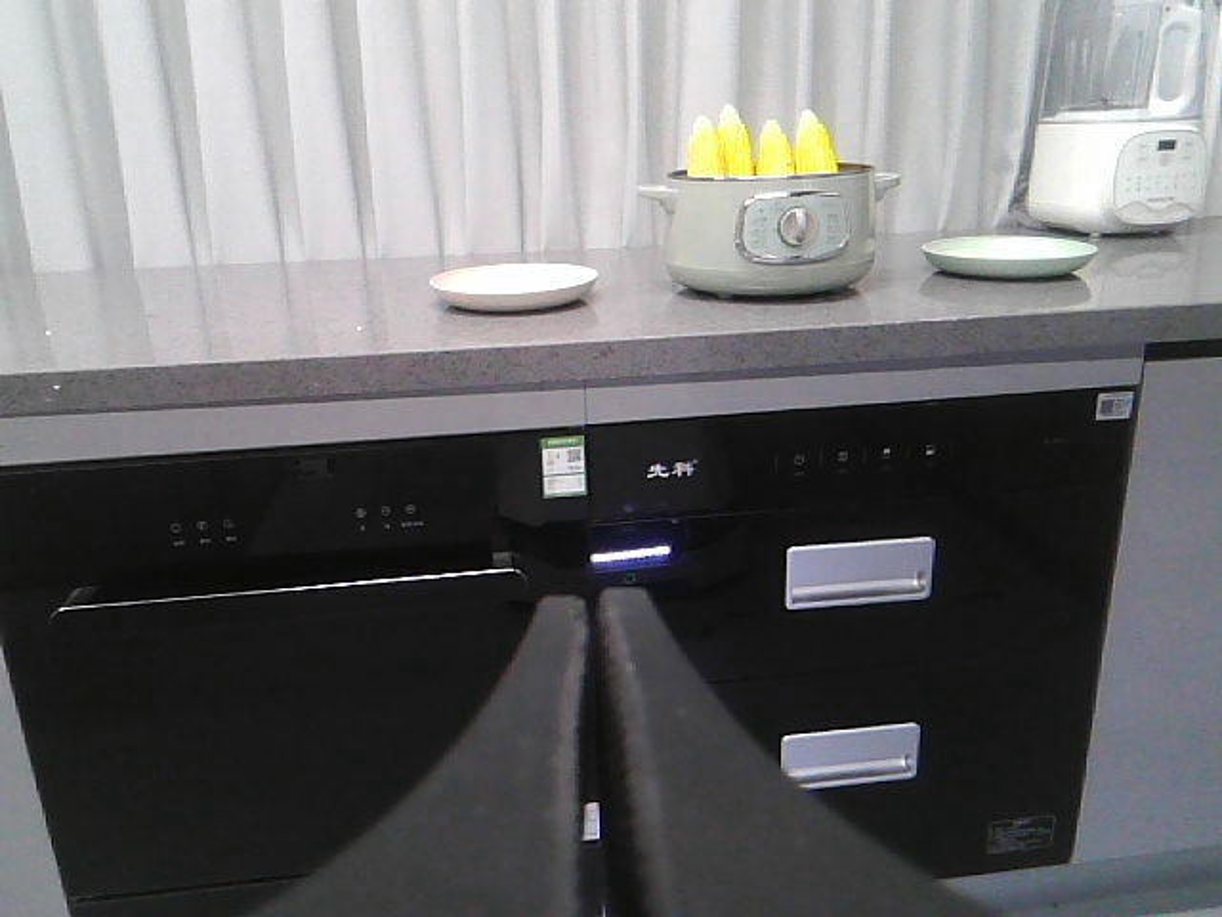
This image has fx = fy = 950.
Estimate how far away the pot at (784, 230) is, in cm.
104.7
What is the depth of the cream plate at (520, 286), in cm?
106.0
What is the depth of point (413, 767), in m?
1.041
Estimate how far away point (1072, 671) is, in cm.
111.3
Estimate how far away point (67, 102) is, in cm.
141.5
